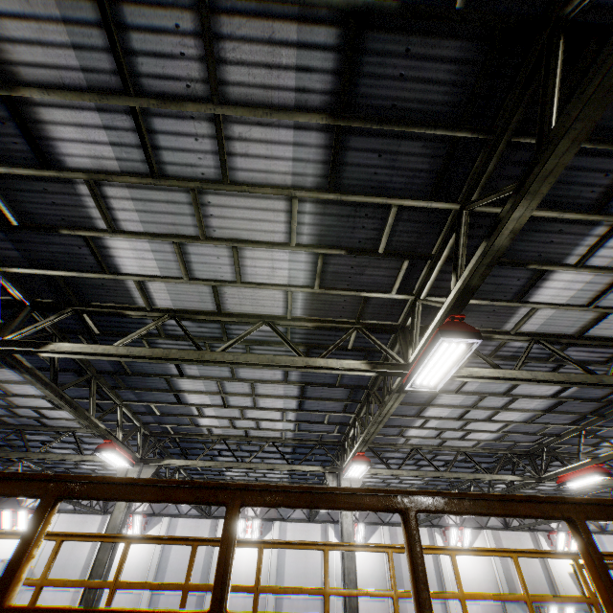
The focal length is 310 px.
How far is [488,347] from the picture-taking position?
7.05 meters

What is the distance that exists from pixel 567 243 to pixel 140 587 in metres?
8.15

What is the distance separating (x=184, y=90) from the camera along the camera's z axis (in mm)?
3424

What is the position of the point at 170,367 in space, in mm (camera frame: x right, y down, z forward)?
(-3618, 1612, 8125)

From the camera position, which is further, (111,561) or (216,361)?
(111,561)

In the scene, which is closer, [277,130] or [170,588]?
[277,130]

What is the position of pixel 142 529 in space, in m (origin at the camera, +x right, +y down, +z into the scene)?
(-11.76, 15.94, 21.94)

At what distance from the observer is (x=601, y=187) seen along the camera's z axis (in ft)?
13.6

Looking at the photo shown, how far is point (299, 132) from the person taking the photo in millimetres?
3723

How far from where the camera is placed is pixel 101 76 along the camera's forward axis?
3.34 metres

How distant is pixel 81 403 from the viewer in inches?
397

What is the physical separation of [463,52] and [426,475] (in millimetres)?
12698

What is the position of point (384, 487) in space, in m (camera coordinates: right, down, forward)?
(4.59, 10.62, 18.03)

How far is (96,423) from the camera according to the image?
27.9ft

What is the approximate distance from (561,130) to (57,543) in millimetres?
8001

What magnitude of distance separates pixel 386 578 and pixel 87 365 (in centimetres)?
2435

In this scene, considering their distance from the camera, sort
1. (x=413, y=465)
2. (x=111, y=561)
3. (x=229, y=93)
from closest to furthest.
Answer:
(x=229, y=93), (x=111, y=561), (x=413, y=465)

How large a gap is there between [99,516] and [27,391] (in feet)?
62.5

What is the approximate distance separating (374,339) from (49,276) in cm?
627

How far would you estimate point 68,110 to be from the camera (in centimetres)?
361

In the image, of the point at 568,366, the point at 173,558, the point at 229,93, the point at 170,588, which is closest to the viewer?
the point at 229,93

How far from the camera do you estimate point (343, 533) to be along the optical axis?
10.1 metres

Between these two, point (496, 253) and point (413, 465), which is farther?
point (413, 465)
